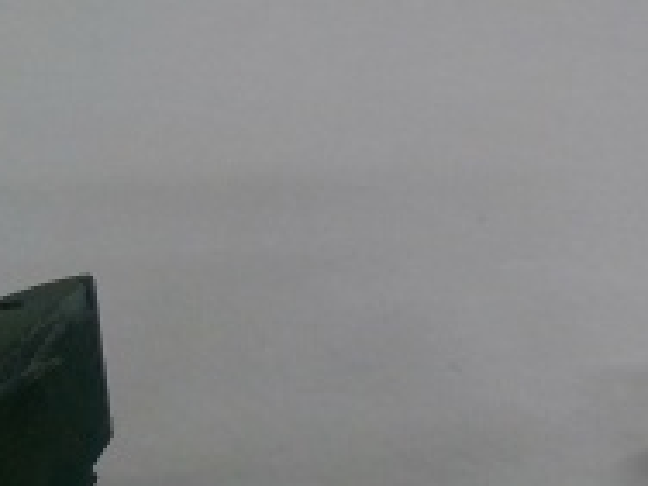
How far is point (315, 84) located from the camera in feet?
0.60

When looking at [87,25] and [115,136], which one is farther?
[87,25]

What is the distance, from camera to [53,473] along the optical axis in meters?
0.08

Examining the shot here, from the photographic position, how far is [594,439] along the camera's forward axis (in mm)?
132

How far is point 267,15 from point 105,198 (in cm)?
7.2

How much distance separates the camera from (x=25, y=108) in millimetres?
166

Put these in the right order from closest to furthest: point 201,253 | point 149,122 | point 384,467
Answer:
point 384,467 < point 201,253 < point 149,122

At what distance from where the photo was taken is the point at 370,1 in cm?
20.6

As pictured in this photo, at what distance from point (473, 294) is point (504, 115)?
0.185ft

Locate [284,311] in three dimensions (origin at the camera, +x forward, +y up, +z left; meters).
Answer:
(0.142, -0.013, 0.007)

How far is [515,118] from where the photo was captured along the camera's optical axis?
0.18 m

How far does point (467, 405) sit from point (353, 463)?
2.4 centimetres

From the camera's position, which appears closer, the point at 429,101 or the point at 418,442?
the point at 418,442

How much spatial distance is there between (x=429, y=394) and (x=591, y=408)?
31mm

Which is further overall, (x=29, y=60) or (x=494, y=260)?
(x=29, y=60)

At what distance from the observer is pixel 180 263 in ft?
0.48

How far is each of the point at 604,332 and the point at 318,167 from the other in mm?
70

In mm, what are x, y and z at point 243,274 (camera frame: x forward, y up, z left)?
(146, -6, 15)

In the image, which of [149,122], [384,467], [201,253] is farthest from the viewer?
[149,122]

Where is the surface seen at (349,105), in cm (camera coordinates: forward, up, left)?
(18.0, 3.2, -0.6)

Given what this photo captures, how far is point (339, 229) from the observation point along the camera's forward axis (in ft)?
0.51

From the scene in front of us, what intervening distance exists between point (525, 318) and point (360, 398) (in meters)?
0.04

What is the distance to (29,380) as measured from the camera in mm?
74
